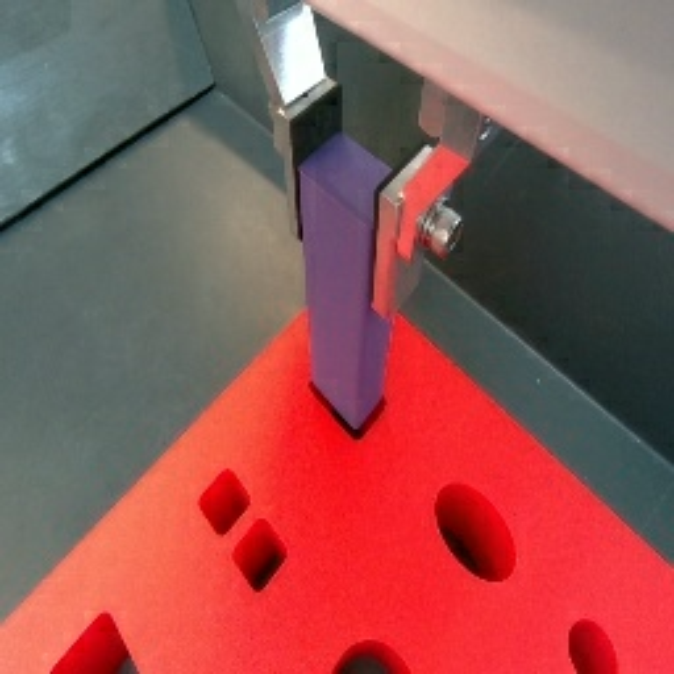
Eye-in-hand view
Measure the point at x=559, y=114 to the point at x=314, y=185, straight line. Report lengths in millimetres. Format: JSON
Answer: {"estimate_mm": 77}
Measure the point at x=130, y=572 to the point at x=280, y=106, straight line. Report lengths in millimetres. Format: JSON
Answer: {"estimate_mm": 153}
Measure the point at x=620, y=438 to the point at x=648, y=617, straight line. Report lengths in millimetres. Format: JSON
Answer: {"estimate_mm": 108}
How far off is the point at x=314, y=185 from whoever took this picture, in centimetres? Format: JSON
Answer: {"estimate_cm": 12.9}
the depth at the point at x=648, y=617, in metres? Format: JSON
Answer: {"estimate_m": 0.164}
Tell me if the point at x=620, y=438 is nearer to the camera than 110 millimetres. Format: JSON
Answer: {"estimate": false}
